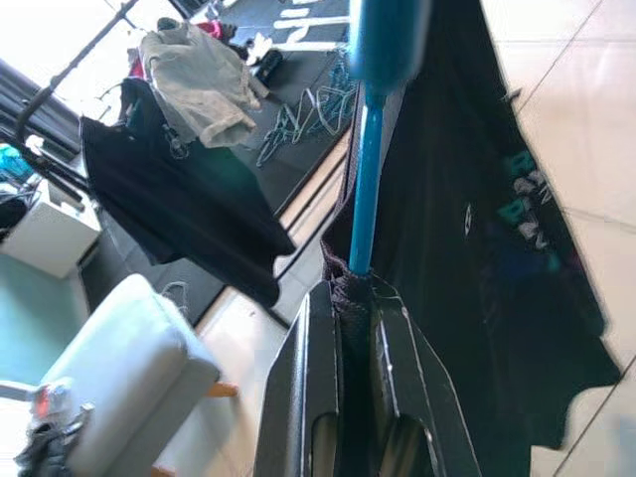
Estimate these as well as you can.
the blue bar near x=366, y=199 range from camera - 3 in
the blue bar near x=366, y=199 / the point at x=360, y=459 distance - 2 in
the point at x=215, y=125 range from camera - 33 in
range the point at x=215, y=125 to the point at x=225, y=67 - 12 in
